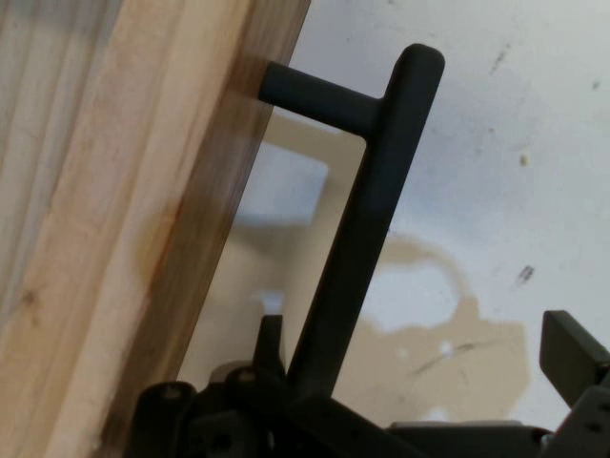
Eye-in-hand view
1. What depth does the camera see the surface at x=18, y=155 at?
I'd say 25.7 cm.
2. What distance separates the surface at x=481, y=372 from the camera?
That's 25.5 cm.
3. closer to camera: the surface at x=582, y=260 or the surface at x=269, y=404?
Should be the surface at x=269, y=404.
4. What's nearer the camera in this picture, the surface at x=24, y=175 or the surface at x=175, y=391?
The surface at x=175, y=391 is nearer.
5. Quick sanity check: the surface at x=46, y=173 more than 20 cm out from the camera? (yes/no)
Yes
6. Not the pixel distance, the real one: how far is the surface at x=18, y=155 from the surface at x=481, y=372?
They're about 22.6 cm apart.
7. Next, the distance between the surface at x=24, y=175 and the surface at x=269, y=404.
Just about 19.3 cm.
